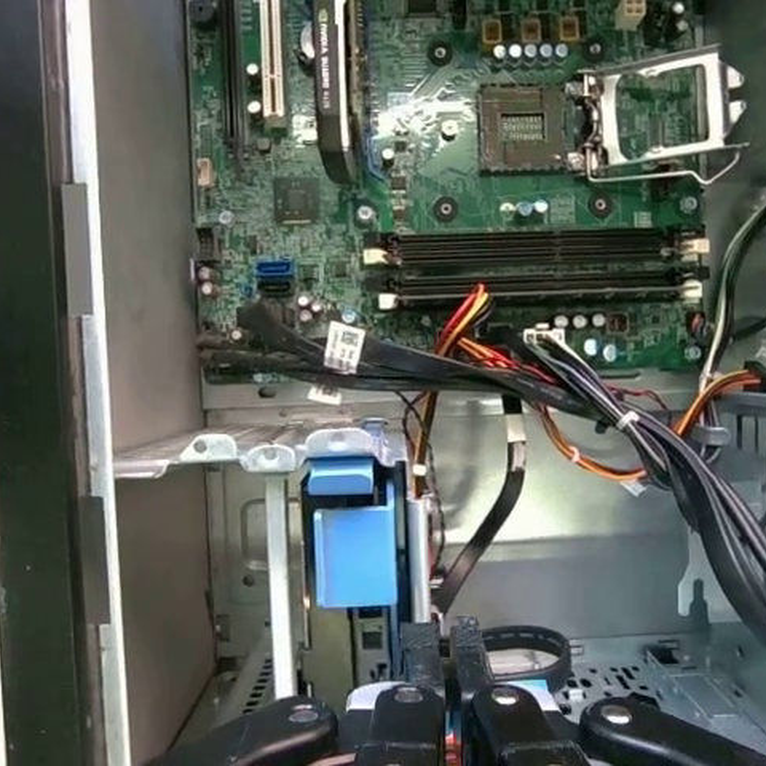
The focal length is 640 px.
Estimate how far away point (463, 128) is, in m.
0.30
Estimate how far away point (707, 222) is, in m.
0.32
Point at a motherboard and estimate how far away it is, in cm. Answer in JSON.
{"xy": [390, 163], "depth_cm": 30.0}
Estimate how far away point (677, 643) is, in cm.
32.7
